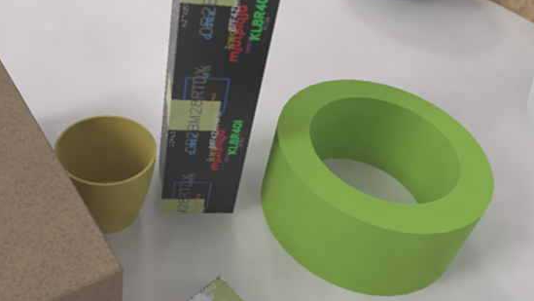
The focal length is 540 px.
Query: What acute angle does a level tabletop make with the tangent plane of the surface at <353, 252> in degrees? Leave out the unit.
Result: 90
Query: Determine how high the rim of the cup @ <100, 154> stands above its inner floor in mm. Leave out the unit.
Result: 40
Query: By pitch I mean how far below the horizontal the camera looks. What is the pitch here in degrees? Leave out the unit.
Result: 43
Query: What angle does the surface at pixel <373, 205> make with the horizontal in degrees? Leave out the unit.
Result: 0
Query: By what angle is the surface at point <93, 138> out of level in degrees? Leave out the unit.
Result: 84
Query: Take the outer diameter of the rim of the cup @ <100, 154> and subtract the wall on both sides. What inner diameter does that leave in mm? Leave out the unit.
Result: 44
